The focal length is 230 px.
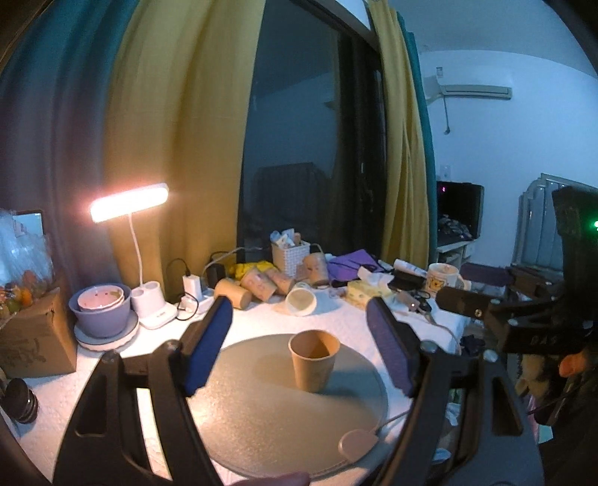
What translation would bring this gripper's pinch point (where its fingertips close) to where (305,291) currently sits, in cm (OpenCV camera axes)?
(1.9, 8.1, 40.0)

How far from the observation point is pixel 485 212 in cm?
157.3

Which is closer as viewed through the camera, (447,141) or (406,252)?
(406,252)

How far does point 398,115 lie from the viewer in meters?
1.075

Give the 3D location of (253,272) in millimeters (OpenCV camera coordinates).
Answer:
(-115, 80, 586)

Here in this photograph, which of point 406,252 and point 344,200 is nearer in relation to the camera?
point 406,252

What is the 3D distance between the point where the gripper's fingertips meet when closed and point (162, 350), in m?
0.080

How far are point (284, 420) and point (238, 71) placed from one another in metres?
0.746

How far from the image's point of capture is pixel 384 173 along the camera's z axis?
4.050 feet

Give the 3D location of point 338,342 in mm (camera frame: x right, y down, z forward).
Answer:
(58, 145, 304)

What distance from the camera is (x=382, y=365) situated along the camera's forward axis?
351 millimetres

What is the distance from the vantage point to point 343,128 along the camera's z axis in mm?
1288

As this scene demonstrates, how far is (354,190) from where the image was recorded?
4.335ft

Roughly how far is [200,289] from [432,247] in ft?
4.026

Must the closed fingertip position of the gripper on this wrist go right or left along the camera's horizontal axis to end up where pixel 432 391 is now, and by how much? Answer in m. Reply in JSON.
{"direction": "right", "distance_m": 0.043}

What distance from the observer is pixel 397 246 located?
125.0cm

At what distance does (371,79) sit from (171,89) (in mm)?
1264

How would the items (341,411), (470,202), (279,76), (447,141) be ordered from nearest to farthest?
1. (341,411)
2. (279,76)
3. (470,202)
4. (447,141)

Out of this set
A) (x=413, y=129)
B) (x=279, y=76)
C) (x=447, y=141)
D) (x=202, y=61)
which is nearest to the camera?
(x=202, y=61)

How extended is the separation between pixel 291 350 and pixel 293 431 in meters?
0.119

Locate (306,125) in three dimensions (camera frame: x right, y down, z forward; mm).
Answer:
(50, -660, 1178)

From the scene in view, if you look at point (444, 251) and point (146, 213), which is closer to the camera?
point (146, 213)

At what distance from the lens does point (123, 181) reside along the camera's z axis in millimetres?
380

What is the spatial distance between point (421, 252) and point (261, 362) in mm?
1163

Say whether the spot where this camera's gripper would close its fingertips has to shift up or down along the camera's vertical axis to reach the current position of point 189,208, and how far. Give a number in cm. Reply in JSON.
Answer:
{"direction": "up", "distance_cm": 12.3}

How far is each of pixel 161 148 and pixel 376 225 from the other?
117.4 cm

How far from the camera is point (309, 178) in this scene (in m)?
1.249
